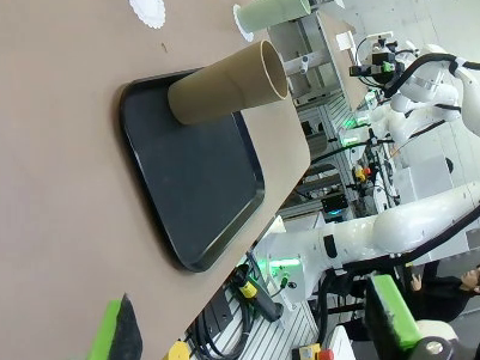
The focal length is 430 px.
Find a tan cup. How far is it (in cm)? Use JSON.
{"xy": [248, 79], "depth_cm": 55.0}
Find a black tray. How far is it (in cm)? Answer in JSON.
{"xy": [200, 172], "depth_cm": 64.0}
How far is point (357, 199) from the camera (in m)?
2.592
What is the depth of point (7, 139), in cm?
34.5
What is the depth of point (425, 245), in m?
0.953
